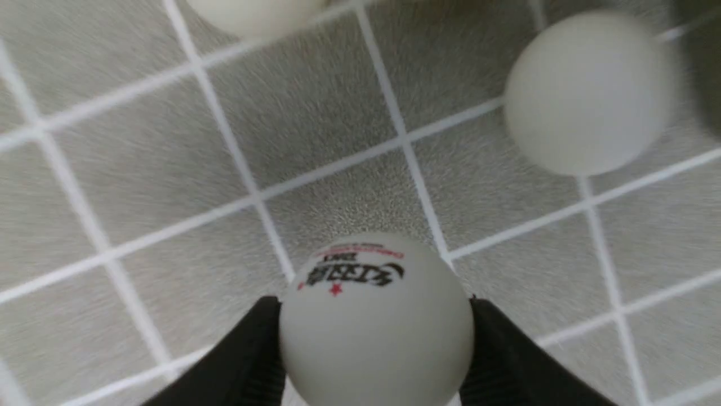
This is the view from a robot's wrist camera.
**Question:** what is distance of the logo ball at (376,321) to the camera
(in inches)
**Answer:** 3.4 inches

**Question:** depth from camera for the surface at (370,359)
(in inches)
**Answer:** 3.4 inches

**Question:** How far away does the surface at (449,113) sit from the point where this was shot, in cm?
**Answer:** 16.3 centimetres

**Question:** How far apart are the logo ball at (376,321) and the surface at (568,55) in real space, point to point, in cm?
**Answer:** 9.2 centimetres

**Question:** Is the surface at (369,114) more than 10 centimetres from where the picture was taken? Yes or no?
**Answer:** Yes

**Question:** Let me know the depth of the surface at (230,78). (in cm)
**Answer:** 15.6 centimetres

